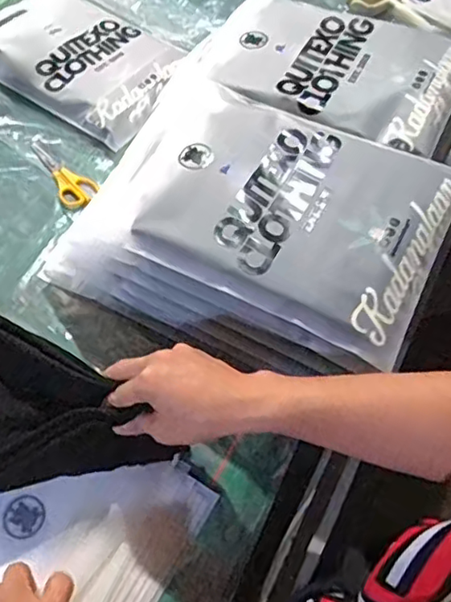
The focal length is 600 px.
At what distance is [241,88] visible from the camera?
0.685m

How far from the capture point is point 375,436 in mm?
482

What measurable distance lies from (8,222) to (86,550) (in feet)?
1.311

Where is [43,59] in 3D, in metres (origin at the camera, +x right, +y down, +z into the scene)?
(-0.272, -0.361, 0.860)

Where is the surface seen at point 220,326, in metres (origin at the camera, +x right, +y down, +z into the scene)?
(-0.005, 0.025, 0.604)

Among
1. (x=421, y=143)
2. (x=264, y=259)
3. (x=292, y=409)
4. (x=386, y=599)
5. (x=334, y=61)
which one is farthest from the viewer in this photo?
(x=334, y=61)

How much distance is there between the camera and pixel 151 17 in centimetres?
97.4

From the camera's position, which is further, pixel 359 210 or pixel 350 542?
pixel 359 210

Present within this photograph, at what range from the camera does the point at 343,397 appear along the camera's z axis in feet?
1.609

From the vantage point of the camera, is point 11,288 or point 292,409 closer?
point 292,409

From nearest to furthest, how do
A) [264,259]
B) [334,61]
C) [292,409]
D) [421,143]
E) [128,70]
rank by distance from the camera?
[292,409], [264,259], [421,143], [334,61], [128,70]

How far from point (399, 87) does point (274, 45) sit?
0.552 ft

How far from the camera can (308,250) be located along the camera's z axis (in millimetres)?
563

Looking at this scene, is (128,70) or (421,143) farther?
(128,70)

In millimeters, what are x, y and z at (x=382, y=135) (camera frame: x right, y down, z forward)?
(174, -184, 653)

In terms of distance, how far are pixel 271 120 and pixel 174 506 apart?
1.362ft

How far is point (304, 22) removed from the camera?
2.484ft

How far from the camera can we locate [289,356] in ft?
1.930

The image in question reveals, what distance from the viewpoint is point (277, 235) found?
571 millimetres

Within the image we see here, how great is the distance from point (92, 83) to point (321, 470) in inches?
23.87

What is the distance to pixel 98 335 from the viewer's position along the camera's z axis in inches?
26.04

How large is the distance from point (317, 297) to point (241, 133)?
0.707 feet

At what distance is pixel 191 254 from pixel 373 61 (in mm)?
351
